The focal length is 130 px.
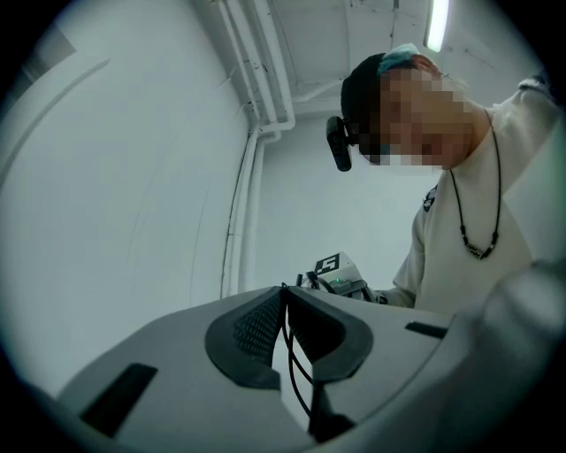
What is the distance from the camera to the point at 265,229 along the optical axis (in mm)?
1077

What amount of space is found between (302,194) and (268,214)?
0.343 m

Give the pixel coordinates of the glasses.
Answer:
(294, 358)

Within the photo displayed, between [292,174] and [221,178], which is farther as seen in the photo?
[292,174]

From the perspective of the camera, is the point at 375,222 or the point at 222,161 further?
the point at 375,222

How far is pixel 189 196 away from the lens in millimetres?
554

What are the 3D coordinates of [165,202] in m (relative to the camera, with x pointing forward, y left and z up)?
(0.428, 0.468, 0.086)

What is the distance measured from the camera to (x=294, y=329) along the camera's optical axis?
0.293ft

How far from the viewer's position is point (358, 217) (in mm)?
1011

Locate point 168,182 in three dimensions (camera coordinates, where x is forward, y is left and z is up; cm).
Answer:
(43.6, 47.1, 16.9)

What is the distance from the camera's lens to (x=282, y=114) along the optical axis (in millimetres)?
1165

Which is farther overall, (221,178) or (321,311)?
(221,178)

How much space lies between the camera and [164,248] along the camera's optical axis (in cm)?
41.0

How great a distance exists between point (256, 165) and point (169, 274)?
1137 millimetres

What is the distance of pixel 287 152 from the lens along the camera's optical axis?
1339 mm

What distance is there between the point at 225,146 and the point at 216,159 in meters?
0.163

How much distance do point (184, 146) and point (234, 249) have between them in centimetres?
62.6

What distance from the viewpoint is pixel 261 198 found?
1182 millimetres
